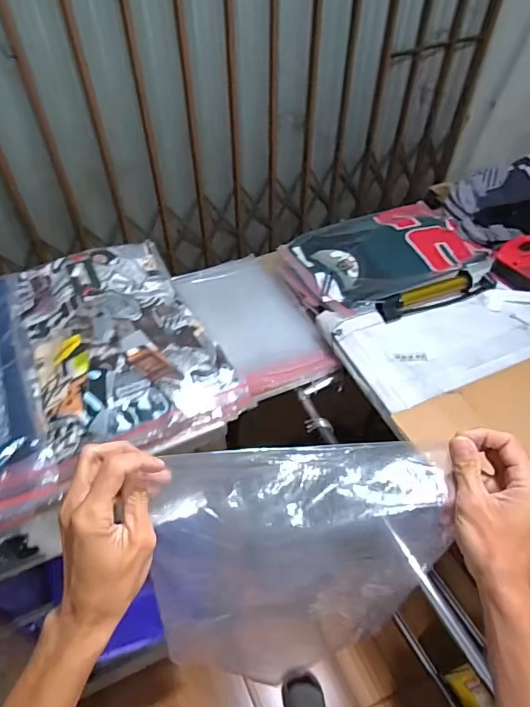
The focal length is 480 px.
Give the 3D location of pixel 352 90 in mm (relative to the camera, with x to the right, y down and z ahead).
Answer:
(310, -952, 1842)

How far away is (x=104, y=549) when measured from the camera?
330mm

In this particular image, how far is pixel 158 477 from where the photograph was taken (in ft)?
1.283

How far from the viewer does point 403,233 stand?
3.530 ft

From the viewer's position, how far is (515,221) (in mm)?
1258

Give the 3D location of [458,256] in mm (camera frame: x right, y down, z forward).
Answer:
(408, -202, 1069)

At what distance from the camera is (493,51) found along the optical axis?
1903mm

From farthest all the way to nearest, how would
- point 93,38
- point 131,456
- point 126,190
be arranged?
point 126,190
point 93,38
point 131,456

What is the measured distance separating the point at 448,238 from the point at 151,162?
107.8cm

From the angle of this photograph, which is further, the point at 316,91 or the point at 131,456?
the point at 316,91

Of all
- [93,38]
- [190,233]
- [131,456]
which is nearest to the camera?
[131,456]

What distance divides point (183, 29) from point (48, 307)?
1.150 meters

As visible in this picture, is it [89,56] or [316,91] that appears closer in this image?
[89,56]

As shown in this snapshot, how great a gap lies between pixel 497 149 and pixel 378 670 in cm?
187.4

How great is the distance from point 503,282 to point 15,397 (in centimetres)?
89.4

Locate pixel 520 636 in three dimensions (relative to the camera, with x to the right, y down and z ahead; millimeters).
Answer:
(202, 227, 377)

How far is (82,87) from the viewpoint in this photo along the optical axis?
1.429 metres

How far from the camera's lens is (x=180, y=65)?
5.092 feet

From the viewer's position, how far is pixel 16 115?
141.4 centimetres

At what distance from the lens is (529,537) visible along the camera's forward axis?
394mm

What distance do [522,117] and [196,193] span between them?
121.4 cm

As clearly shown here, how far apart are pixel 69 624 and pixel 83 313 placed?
0.478 m
